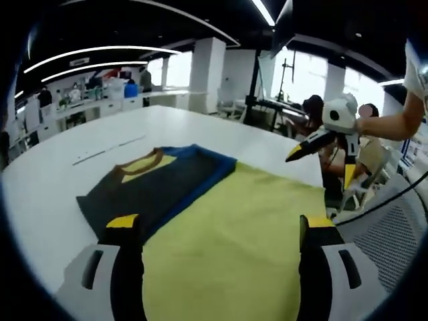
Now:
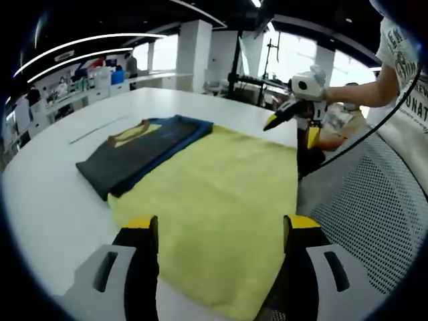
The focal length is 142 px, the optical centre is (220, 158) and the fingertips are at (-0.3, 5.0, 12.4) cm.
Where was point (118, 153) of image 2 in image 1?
[125, 191]
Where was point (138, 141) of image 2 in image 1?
[149, 177]
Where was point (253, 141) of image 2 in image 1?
[280, 182]
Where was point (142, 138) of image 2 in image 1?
[153, 174]
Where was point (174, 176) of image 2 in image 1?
[194, 232]
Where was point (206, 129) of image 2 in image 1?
[229, 167]
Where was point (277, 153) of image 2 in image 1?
[305, 197]
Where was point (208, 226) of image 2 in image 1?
[228, 289]
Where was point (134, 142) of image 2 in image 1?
[144, 178]
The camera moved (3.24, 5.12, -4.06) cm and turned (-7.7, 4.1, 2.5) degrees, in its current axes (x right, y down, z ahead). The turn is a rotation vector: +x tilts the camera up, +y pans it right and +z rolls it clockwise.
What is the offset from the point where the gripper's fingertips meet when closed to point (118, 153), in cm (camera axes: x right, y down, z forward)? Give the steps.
Same point in image 1: (125, 191)
Lens distortion: too large to triangulate
Estimated depth ≈ 24.3 cm
Right of the camera ≈ -21.4 cm
Down from the camera ≈ -1.0 cm
Offset = (right, down, depth) − fingertips = (-21.4, -1.0, 24.3) − (-0.3, 5.0, 12.4) = (-21.1, -6.0, 11.9) cm
Is that point where the fingertips would close? no
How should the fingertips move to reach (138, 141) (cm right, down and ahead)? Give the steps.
Same point in image 1: (149, 177)
Lens distortion: too large to triangulate
Estimated depth ≈ 28.7 cm
Right of the camera ≈ -18.6 cm
Down from the camera ≈ -3.9 cm
Offset = (right, down, depth) − fingertips = (-18.6, -3.9, 28.7) − (-0.3, 5.0, 12.4) = (-18.3, -8.9, 16.3) cm
Is that point where the fingertips would close? no
